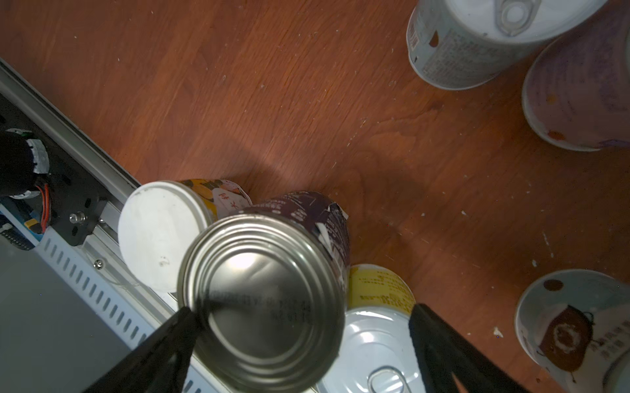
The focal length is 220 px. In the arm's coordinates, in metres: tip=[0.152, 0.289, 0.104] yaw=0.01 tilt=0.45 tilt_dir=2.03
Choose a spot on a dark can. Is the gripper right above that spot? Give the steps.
Dark can: pixel (262, 299)
Going straight down, the gripper lands at: (299, 317)
Offset right in the picture ≈ -0.013 m
Offset up in the picture ≈ 0.011 m
Picture right, in the arm's axes = (cos(yaw), sin(yaw)) = (cos(0.01), sin(0.01)) = (1.000, 0.010)
Picture up, in the arm's axes = (-sin(yaw), cos(yaw)) = (-0.010, 1.000)
Move = offset right * picture right + offset up * picture up = -0.013 * (1.000, 0.010) + 0.011 * (-0.010, 1.000) = (-0.013, 0.011) m
Goal = tip + move = (0.152, 0.289) + (-0.013, 0.011) = (0.139, 0.300) m
Distance to move = sqrt((-0.013)^2 + 0.011^2) = 0.017 m
Lined up (within 0.02 m)? 0.017 < 0.02, so yes
